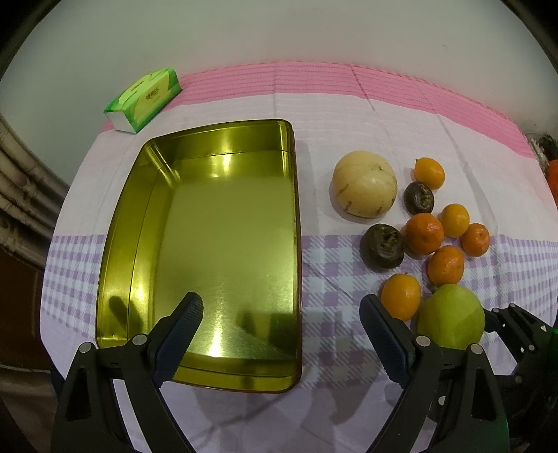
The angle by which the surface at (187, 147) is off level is 88 deg.
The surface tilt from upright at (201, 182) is 89 deg.
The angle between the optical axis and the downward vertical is 25 deg.
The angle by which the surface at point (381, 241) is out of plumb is 79 deg.
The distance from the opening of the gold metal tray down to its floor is 4.4 centimeters.
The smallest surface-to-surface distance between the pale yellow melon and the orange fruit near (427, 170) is 6.1 centimeters.
